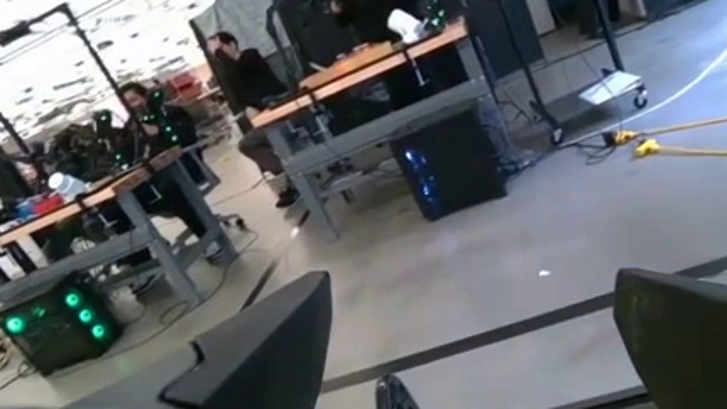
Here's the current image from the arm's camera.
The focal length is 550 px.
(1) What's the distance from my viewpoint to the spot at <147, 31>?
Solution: approximately 4.69 m
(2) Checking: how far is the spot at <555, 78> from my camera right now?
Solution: approximately 3.70 m
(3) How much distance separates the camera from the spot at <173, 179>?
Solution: approximately 3.69 m
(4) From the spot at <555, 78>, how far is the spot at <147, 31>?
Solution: approximately 3.27 m
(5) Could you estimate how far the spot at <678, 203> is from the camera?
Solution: approximately 1.95 m
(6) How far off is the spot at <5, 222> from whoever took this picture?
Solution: approximately 3.56 m
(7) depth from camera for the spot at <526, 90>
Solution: approximately 3.50 m
